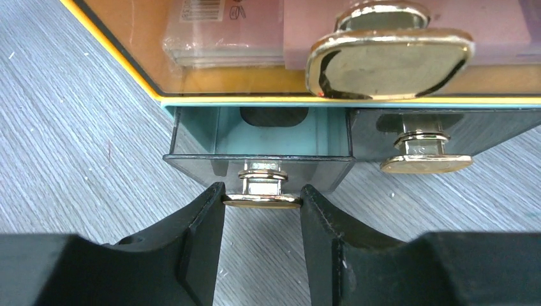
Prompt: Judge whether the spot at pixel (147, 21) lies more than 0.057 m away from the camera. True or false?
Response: true

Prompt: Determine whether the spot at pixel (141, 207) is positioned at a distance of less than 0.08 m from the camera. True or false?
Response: false

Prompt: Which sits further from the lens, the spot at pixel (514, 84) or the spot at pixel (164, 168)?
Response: the spot at pixel (164, 168)

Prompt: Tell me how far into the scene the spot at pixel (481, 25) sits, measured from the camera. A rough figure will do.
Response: about 0.08 m

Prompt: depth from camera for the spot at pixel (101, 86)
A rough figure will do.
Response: about 0.22 m

